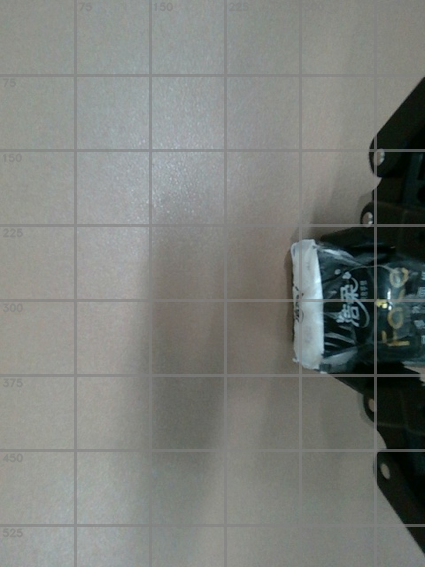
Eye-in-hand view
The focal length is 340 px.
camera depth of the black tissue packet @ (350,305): 5.0 in
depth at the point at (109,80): 5.3 in
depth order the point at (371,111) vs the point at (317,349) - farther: The point at (371,111)
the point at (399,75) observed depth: 5.9 in
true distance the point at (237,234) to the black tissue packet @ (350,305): 2.1 in
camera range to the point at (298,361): 5.3 in
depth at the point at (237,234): 5.7 in
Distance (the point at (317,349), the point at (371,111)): 4.2 in
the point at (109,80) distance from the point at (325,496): 7.9 in
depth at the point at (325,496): 6.0 in
